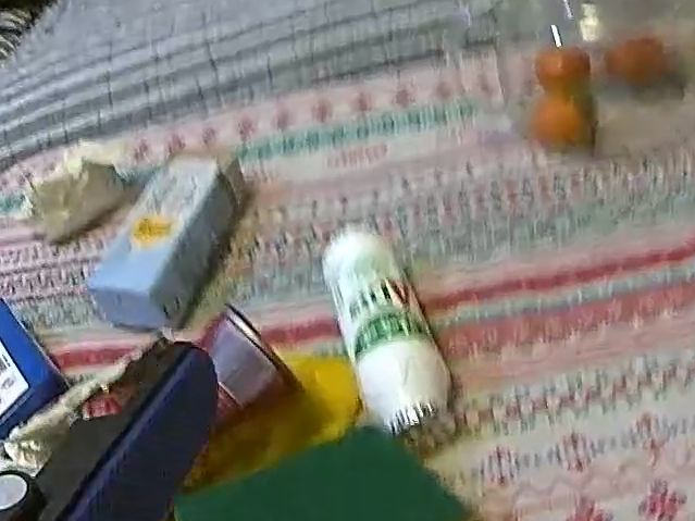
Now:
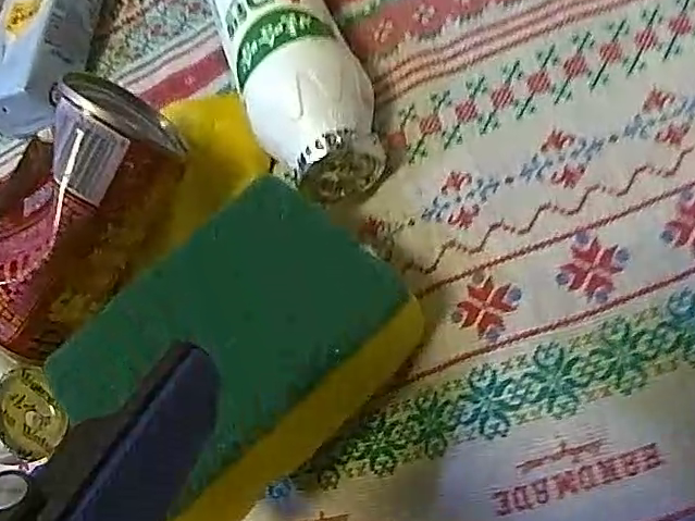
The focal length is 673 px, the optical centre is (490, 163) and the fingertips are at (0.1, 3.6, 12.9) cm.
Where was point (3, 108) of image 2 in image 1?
[119, 297]
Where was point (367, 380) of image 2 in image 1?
out of view
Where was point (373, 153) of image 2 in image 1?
[448, 426]
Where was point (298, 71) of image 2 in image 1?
[407, 358]
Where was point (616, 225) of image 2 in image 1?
[607, 499]
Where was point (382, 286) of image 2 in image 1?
[446, 509]
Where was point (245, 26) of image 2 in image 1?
[367, 314]
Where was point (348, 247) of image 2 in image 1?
[429, 480]
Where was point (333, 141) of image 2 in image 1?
[427, 412]
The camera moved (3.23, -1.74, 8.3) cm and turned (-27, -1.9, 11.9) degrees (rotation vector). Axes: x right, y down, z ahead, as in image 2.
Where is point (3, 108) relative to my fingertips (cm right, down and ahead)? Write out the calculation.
In image 1: (119, 297)
Lens distortion: too large to triangulate
Depth ≈ 23.4 cm
Right of the camera ≈ -21.0 cm
Down from the camera ≈ -2.4 cm
Offset = (right, down, depth) - fingertips = (-21.0, -2.4, 23.4) - (0.1, 3.6, 12.9) = (-21.1, -6.0, 10.5) cm
If I closed now, would that point be between the fingertips? no
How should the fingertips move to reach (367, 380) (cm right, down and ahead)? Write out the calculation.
In image 1: out of view, so can't triangulate
Depth ≈ 15.3 cm
Right of the camera ≈ -3.0 cm
Down from the camera ≈ 5.2 cm
Offset = (right, down, depth) - fingertips = (-3.0, 5.2, 15.3) - (0.1, 3.6, 12.9) = (-3.1, 1.6, 2.4) cm
If I closed now, would that point be between the fingertips? no
